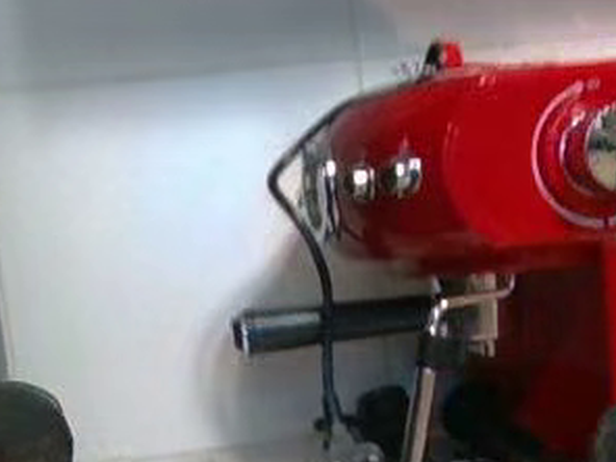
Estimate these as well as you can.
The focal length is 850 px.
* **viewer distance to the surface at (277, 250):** 63.3 cm
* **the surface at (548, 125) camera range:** 42.7 cm
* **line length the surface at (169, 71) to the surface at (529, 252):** 29.8 cm
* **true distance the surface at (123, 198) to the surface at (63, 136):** 6.0 cm
